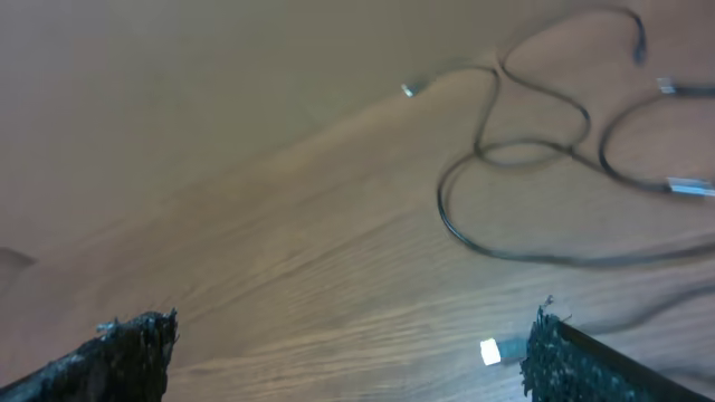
* **TCP approach offset of the silver plug at (489, 352):** 0.154 metres
* **in-plane offset from the gripper's centerline to the silver plug at (489, 352):** right: 0.114 metres, down: 0.175 metres
